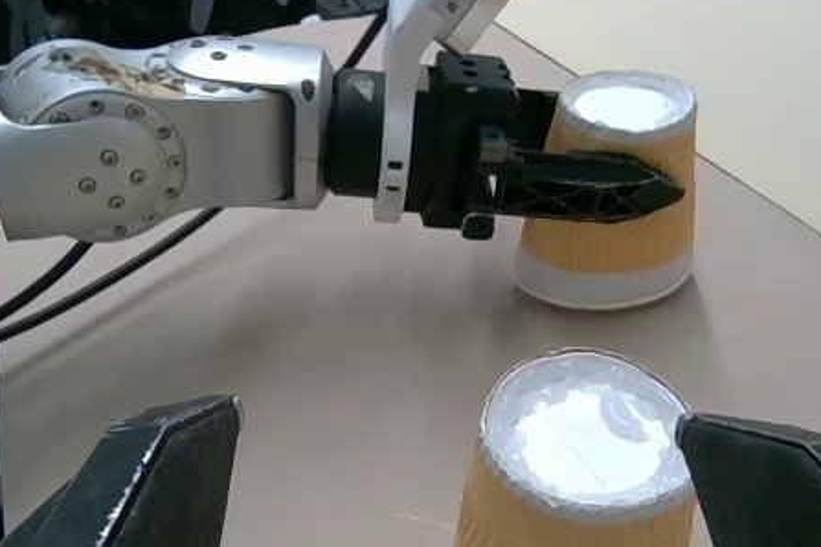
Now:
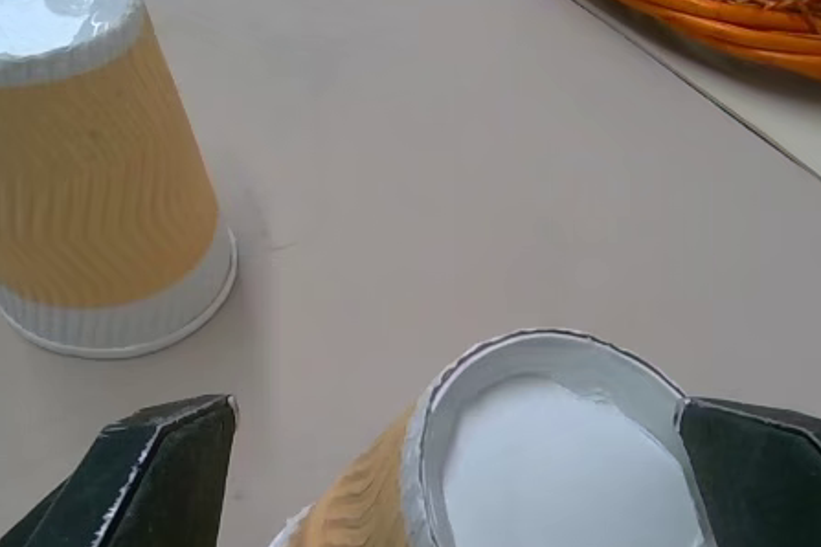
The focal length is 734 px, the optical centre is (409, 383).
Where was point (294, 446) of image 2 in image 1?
out of view
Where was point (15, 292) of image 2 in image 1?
out of view
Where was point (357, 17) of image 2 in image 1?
[748, 342]
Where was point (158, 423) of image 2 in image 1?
on the gripper
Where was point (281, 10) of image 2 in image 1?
[673, 331]
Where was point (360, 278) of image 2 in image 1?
out of view
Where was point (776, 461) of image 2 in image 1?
on the gripper
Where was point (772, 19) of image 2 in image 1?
out of view
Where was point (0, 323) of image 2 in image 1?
out of view
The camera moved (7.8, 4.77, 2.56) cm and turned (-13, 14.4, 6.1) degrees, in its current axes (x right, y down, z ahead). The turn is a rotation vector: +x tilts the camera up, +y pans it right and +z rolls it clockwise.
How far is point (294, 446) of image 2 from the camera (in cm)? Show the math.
In image 1: out of view, so can't triangulate
Depth by eye ≈ 18.8 cm
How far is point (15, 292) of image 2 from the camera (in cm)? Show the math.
In image 1: out of view, so can't triangulate
Depth by eye ≈ 18.8 cm
